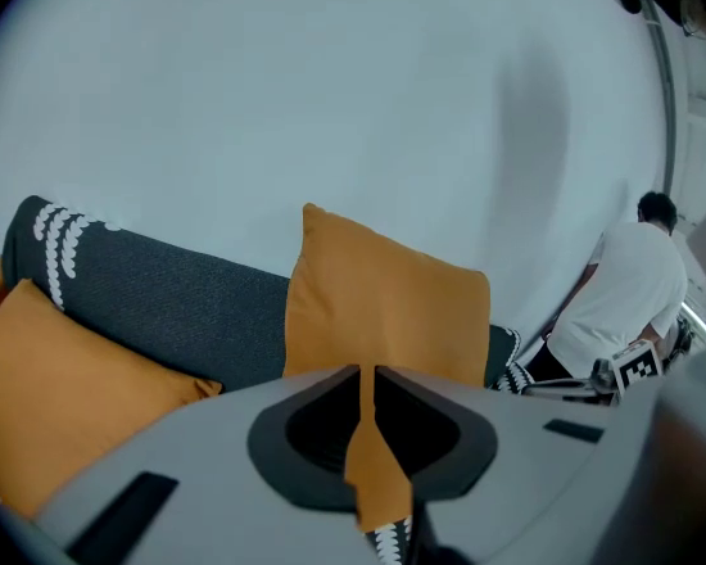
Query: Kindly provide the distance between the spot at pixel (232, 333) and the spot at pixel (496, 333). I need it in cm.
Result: The Euclidean distance from the spot at pixel (232, 333) to the spot at pixel (496, 333) measures 66.9 cm.
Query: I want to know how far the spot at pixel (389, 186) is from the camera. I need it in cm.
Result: The spot at pixel (389, 186) appears at a camera distance of 26.0 cm.
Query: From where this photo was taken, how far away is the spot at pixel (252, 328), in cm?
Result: In this image, the depth of the spot at pixel (252, 328) is roughly 27.8 cm.
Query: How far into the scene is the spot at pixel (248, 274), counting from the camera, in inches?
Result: The camera is separated from the spot at pixel (248, 274) by 11.1 in.
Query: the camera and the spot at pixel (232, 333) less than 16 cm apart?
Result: No
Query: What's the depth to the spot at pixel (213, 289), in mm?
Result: The estimated depth of the spot at pixel (213, 289) from the camera is 263 mm.
